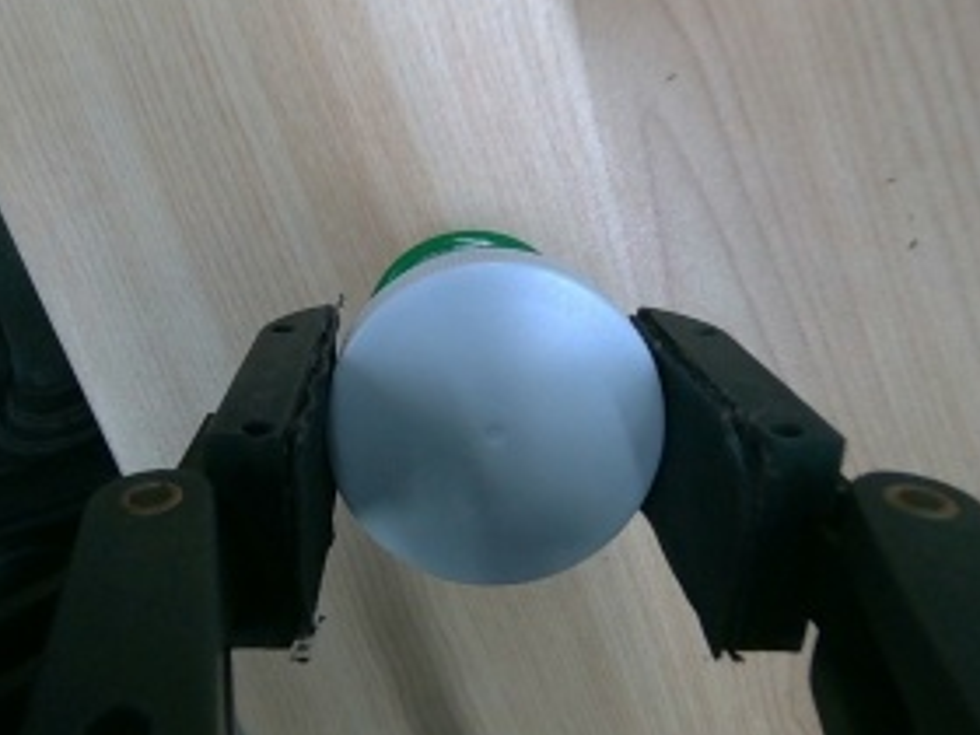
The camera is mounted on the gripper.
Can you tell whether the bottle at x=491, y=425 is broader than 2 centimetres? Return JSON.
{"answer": true}

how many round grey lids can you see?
there's just one round grey lid.

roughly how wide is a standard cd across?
a standard cd is about 12 centimetres across.

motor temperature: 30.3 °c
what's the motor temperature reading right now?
30.3 °c

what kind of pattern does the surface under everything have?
it has a light wood grain pattern with thin streaks running along it.

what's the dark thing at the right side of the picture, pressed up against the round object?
a black gripper finger

